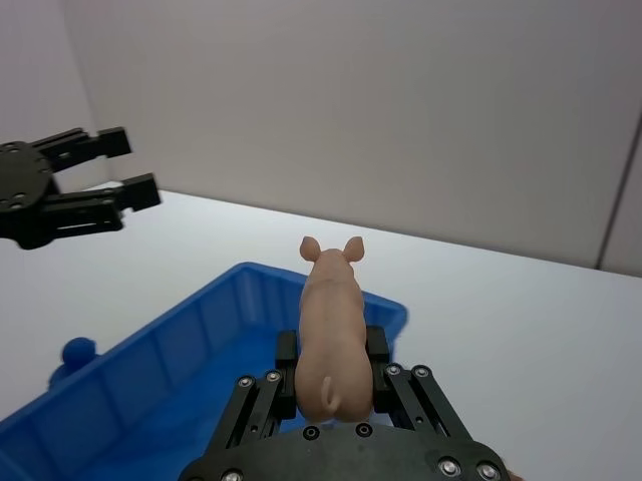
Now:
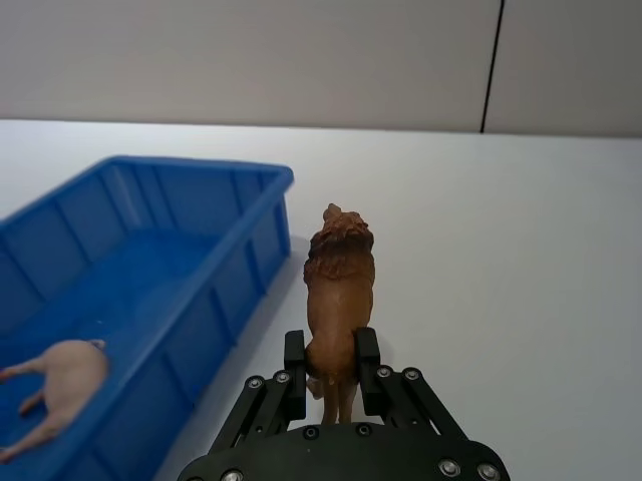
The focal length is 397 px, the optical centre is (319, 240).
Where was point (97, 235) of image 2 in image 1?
[221, 330]
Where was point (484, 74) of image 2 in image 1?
[605, 212]
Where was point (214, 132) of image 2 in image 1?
[324, 226]
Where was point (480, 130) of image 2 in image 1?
[596, 265]
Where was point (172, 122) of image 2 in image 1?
[286, 209]
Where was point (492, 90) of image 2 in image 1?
[613, 228]
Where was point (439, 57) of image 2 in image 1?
[557, 190]
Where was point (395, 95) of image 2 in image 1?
[506, 218]
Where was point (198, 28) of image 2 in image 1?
[325, 137]
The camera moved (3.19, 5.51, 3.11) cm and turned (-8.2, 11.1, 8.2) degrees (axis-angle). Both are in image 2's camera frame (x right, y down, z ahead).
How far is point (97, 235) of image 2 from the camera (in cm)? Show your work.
Same point in image 1: (221, 330)
Lens distortion: small
Corrected for the turn = (221, 330) rotated by (8.2, -11.1, -8.2) degrees = (149, 295)
Disparity in y = 295 - 235 = 60 px
Pixels from centre = 295 - 240 = 55 px
Depth = (focal length * move down - pixels from centre * move ahead) / disparity = (397 * 5.51 - 55 * 3.11) / 60 = (2187.47 - 171.05) / 60 = 2016.42 / 60 = 33.6 cm
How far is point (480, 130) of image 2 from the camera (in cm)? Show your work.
Same point in image 1: (596, 265)
Lens distortion: small
Corrected for the turn = (596, 265) rotated by (8.2, -11.1, -8.2) degrees = (493, 178)
Disparity in y = 178 - 130 = 48 px
Pixels from centre = 178 - 240 = -62 px
Depth = (focal length * move down - pixels from centre * move ahead) / disparity = (397 * 5.51 - (-62) * 3.11) / 48 = (2187.47 - (-192.82)) / 48 = 2380.29 / 48 = 49.6 cm
